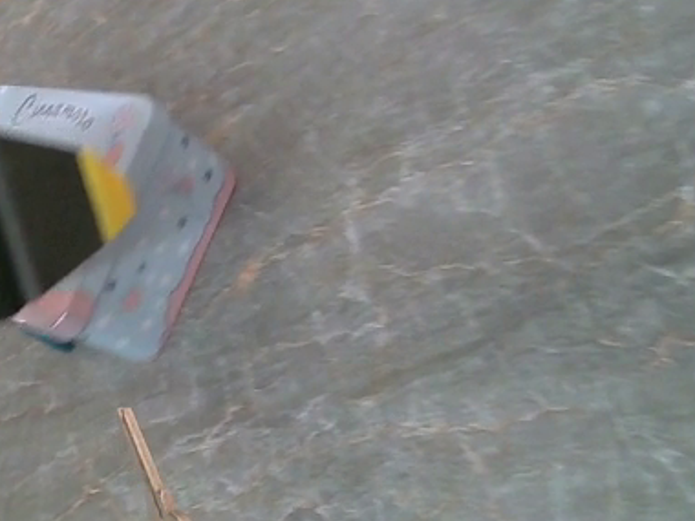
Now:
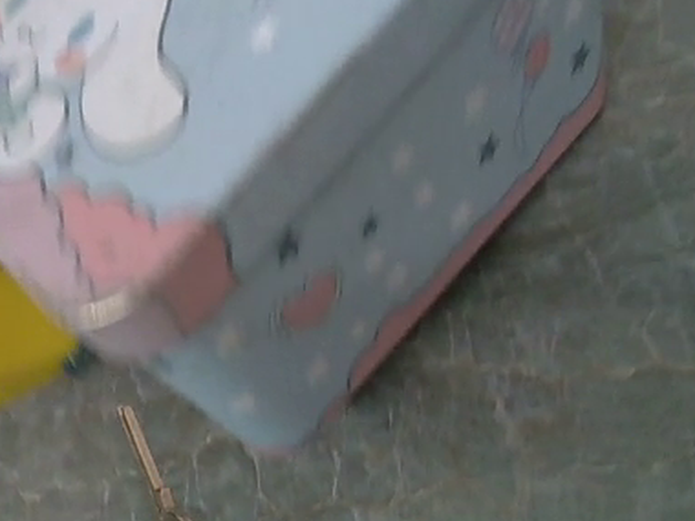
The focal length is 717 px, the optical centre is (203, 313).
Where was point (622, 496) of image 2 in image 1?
[544, 486]
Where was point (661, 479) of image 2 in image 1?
[561, 473]
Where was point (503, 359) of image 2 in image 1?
[463, 422]
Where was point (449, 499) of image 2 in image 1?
[451, 511]
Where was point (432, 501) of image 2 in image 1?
[442, 515]
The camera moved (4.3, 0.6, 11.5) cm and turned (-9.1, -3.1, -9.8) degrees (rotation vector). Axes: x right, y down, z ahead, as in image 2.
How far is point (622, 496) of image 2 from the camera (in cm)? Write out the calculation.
Match in image 1: (544, 486)
Lens distortion: small
Without the rotation = (544, 486) rotated by (9.1, 3.1, 9.8) degrees = (556, 430)
Parallax in x = 556 - 622 = -66 px
Pixels from centre = 556 - 203 = 353 px
Depth = (focal length * move right - pixels from centre * move ahead) / parallax = (717 * 4.3 - 353 * 11.5) / (-66) = (3083.1 - 4059.5) / (-66) = -976.4 / (-66) = 14.8 cm
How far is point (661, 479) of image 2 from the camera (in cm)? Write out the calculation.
Match in image 1: (561, 473)
Lens distortion: small
Without the rotation = (561, 473) rotated by (9.1, 3.1, 9.8) degrees = (576, 421)
Parallax in x = 576 - 661 = -85 px
Pixels from centre = 576 - 203 = 373 px
Depth = (focal length * move right - pixels from centre * move ahead) / parallax = (717 * 4.3 - 373 * 11.5) / (-85) = (3083.1 - 4289.5) / (-85) = -1206.4 / (-85) = 14.2 cm
